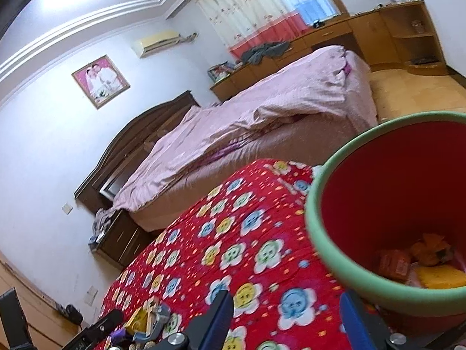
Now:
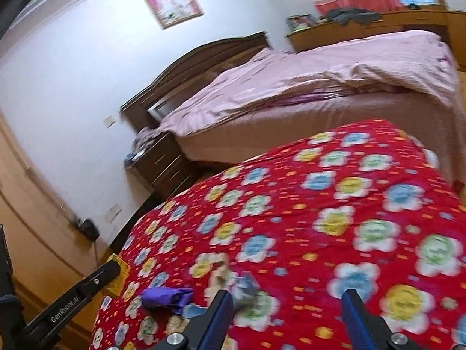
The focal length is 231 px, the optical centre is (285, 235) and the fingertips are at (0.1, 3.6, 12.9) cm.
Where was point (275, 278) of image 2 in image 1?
[180, 303]
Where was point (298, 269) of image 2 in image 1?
[191, 293]
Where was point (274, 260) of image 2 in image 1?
[179, 291]
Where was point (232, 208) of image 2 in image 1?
[160, 265]
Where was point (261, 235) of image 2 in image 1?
[175, 278]
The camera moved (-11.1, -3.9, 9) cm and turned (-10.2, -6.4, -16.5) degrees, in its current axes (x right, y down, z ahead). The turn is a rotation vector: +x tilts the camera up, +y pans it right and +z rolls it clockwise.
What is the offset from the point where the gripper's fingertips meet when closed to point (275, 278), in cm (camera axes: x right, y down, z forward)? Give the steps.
Match in image 1: (180, 303)
Lens distortion: too large to triangulate
Depth by eye ~ 20.9 cm
Right of the camera = (x - centre x) * depth / focal length = (275 - 285) * 20.9 / 231 = -0.9 cm
Down from the camera = (y - centre y) * depth / focal length = (278 - 235) * 20.9 / 231 = 3.9 cm
Offset = (right, down, depth) - fingertips = (-0.9, 3.9, 20.9) - (0.1, 3.6, 12.9) = (-1.0, 0.3, 8.0) cm
Would the fingertips close on that exact spot? no
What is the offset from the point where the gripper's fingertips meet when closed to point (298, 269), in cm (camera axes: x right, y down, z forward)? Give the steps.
Match in image 1: (191, 293)
Lens distortion: too large to triangulate
Depth by eye ~ 20.5 cm
Right of the camera = (x - centre x) * depth / focal length = (298 - 285) * 20.5 / 231 = 1.2 cm
Down from the camera = (y - centre y) * depth / focal length = (269 - 235) * 20.5 / 231 = 3.0 cm
Offset = (right, down, depth) - fingertips = (1.2, 3.0, 20.5) - (0.1, 3.6, 12.9) = (1.1, -0.6, 7.6) cm
Would the fingertips close on that exact spot? no
